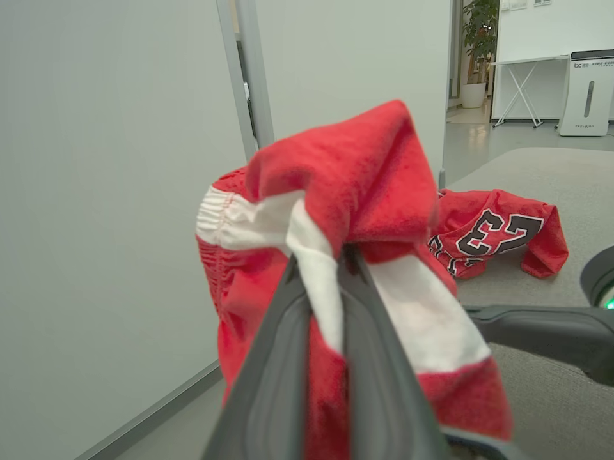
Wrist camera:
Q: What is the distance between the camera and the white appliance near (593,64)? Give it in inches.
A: approximately 88.1 in
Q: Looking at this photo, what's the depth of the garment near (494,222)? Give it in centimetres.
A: approximately 42.1 cm
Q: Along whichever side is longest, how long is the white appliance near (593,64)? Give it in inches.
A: approximately 24.8 in
